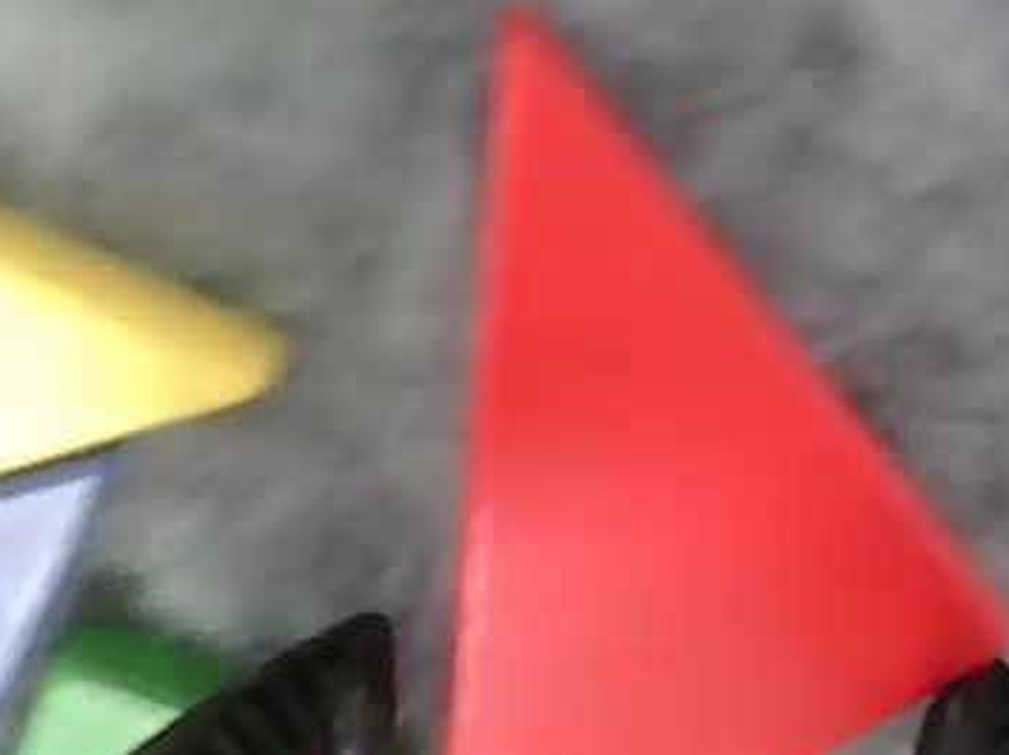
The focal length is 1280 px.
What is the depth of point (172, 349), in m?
0.102
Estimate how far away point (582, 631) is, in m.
0.118
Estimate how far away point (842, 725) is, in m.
0.123
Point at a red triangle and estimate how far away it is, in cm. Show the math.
Pixel: (711, 582)
Endpoints: (469, 492), (941, 528)
Apparent size = √((941 - 469)² + (528 - 492)²) = 473 px
Real size ≈ 4.2 cm
Distance = focal length · real size / apparent size = 1280 · 4.2 / 473 = 11.4 cm
